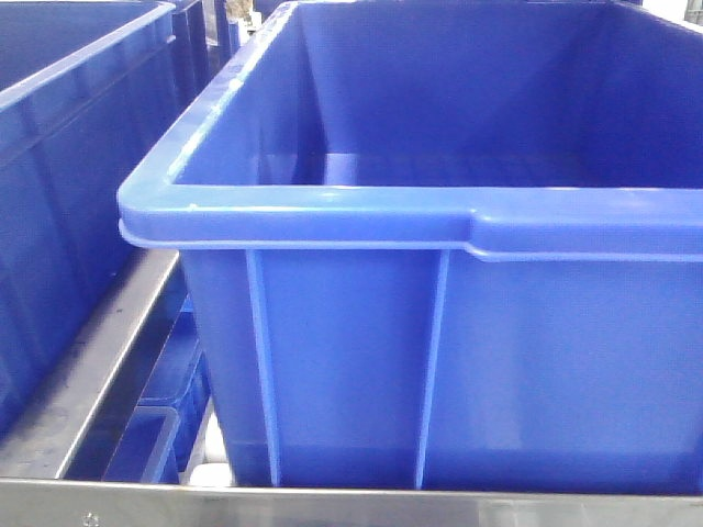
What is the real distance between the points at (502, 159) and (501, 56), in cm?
11.3
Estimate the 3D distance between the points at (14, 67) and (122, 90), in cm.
21.7
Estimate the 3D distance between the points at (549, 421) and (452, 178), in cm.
38.3
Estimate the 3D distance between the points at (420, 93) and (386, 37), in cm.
7.0
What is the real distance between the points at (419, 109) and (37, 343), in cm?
45.6
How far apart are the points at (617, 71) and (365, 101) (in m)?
0.260
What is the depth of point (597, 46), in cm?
57.7
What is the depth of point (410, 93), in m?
0.609
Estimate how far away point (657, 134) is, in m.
0.454
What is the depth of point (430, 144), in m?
0.635
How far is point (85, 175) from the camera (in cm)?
37.5
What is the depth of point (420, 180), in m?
0.585
